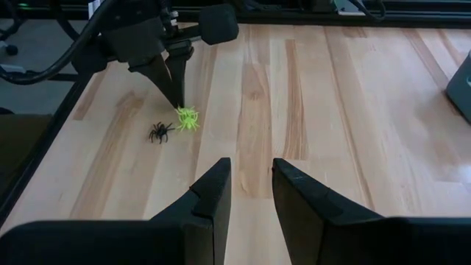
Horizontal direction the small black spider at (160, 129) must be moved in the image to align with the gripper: right.
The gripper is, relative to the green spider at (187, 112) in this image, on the right.
